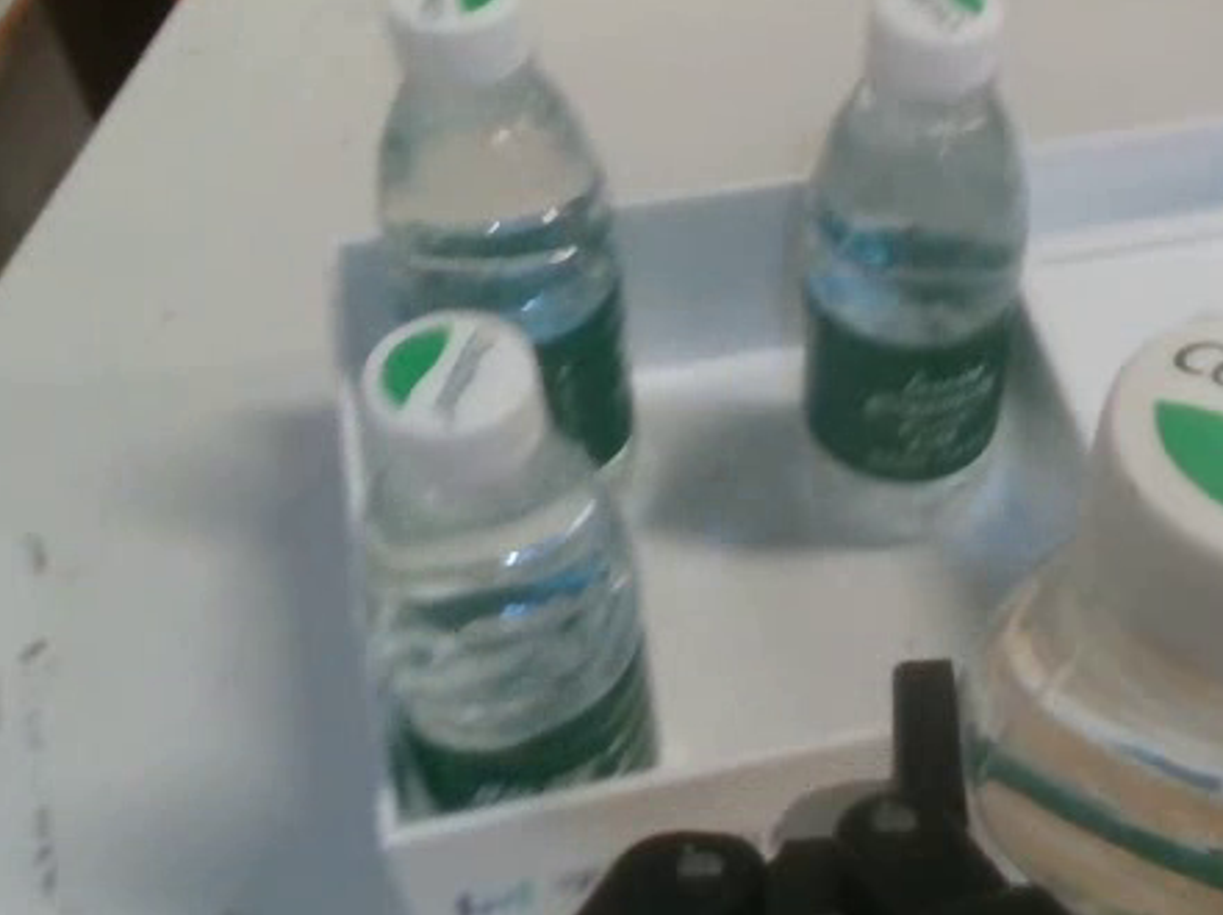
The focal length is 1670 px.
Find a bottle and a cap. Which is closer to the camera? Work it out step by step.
Bottle: pixel (506, 636), depth ~ 34.2 cm
Cap: pixel (938, 12), depth ~ 38.7 cm
Compare the depths: 34.2 < 38.7
Closer: bottle
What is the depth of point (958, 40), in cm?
38.3
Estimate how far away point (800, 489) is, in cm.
53.0
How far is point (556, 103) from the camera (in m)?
0.414
